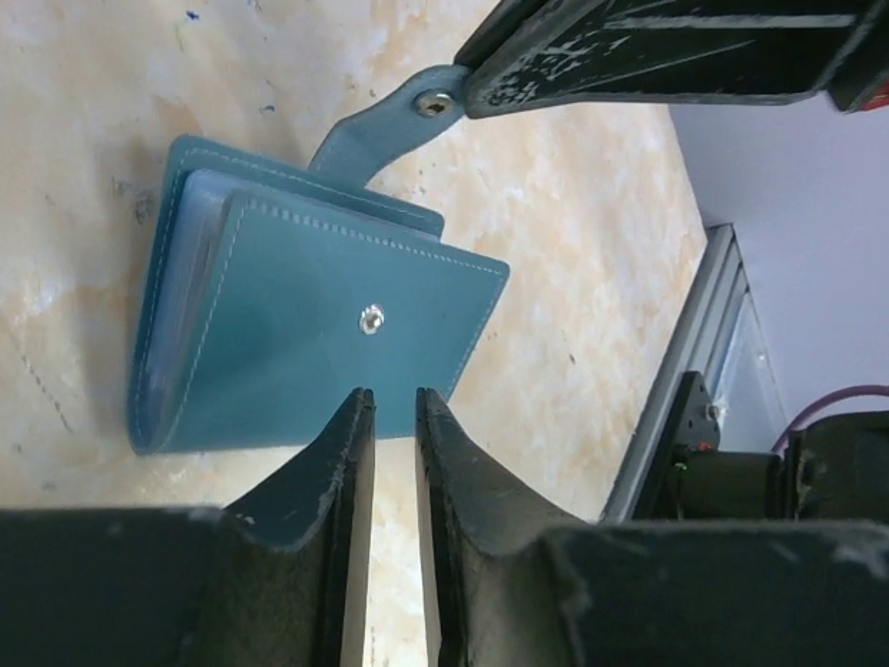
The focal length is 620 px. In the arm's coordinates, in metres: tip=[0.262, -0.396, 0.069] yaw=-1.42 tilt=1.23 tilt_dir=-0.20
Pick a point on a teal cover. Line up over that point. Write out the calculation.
Teal cover: at (288, 252)
Spot straight below the gripper: (311, 410)
Gap right in the image ≈ -0.025 m
Gap up in the image ≈ 0.034 m
Image right, in the arm's axes = (cos(yaw), sin(yaw)) = (cos(-1.42), sin(-1.42)) = (0.150, -0.989)
Image up, in the arm's axes = (-sin(yaw), cos(yaw)) = (0.989, 0.150)
Move = gap right * image right + gap up * image up = -0.025 * (0.150, -0.989) + 0.034 * (0.989, 0.150) = (0.030, 0.030) m
New position = tip + move = (0.262, -0.396) + (0.030, 0.030) = (0.292, -0.366) m
Distance to move = sqrt(0.030^2 + 0.030^2) = 0.042 m
Lined up before moving (within 0.02 m)? 0.042 >= 0.02, so no
